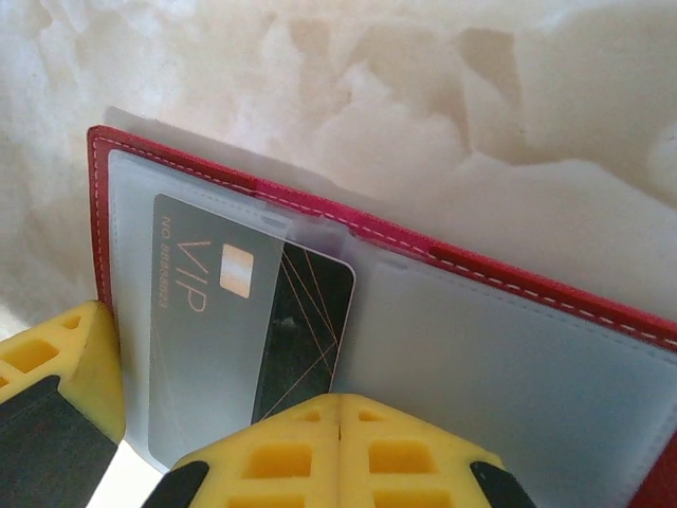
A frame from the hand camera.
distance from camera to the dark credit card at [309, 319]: 9.4 centimeters.
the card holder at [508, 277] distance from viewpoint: 7.7 centimeters.
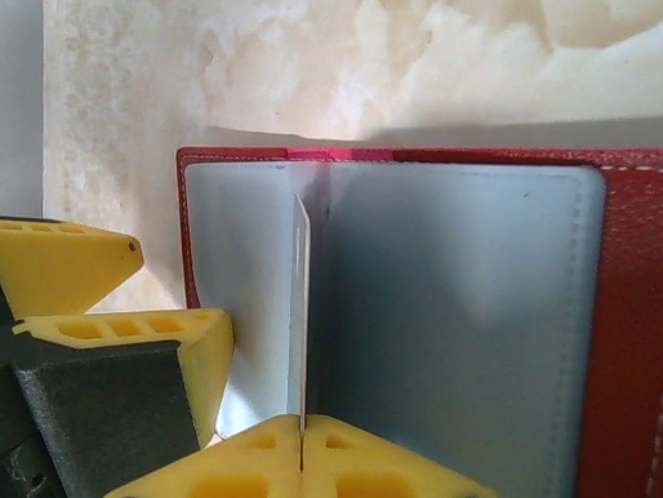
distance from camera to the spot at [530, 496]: 8.4 centimeters.
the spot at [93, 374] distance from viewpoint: 11.1 centimeters.
